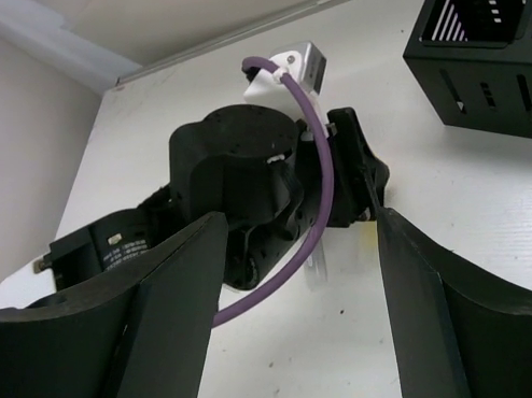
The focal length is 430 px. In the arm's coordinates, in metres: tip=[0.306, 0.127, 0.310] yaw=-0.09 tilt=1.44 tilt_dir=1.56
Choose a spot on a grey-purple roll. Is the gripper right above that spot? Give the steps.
Grey-purple roll: pixel (326, 176)
Spot straight below the gripper: (488, 335)
Error right in the picture: about -0.053 m
Error up in the picture: about 0.086 m
Picture right, in the arm's axes = (cos(yaw), sin(yaw)) = (cos(-0.09), sin(-0.09)) = (0.996, -0.090)
Picture up, in the arm's axes = (-sin(yaw), cos(yaw)) = (0.090, 0.996)
Move = error right * picture right + error up * picture up = -0.053 * (0.996, -0.090) + 0.086 * (0.090, 0.996) = (-0.045, 0.090) m
Goal = tip + move = (0.306, 0.127) + (-0.045, 0.090) = (0.261, 0.217) m
Distance to move = sqrt((-0.045)^2 + 0.090^2) = 0.101 m
Lined up (within 0.02 m)? 0.101 >= 0.02, so no
